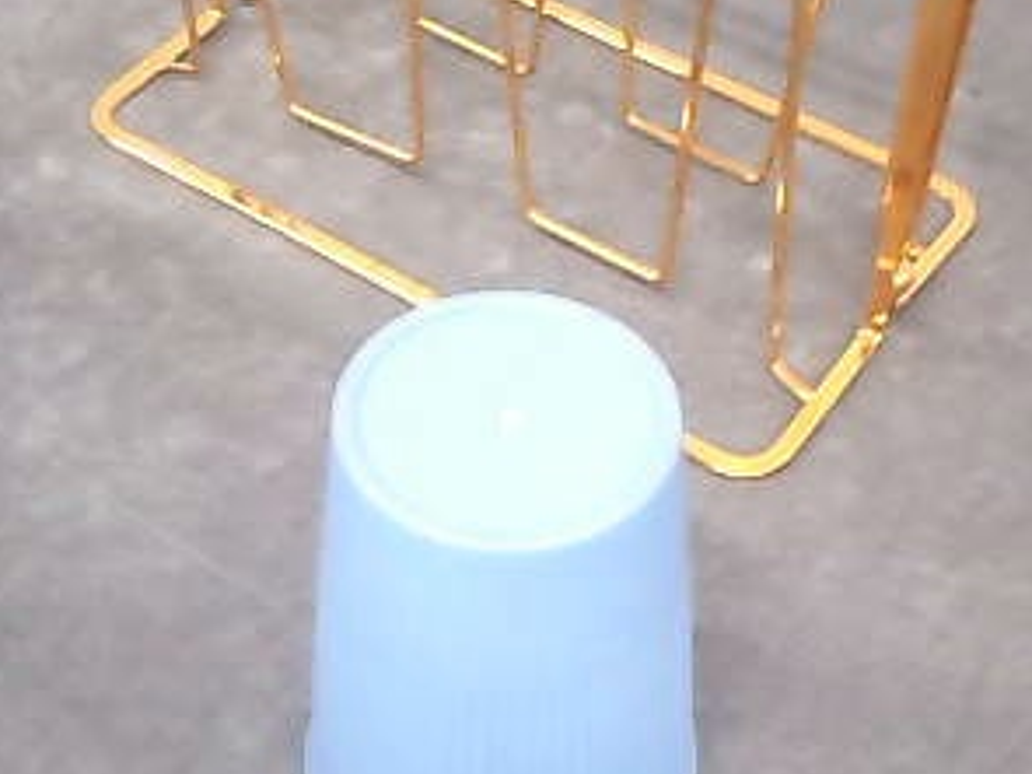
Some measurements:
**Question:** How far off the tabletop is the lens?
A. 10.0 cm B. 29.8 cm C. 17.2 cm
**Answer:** B

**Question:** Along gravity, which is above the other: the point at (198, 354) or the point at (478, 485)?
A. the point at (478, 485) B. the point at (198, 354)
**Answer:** A

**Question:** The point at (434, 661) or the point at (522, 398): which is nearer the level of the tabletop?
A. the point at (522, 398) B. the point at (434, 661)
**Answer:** B

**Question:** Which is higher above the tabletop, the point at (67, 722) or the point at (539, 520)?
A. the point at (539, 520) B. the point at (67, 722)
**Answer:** A

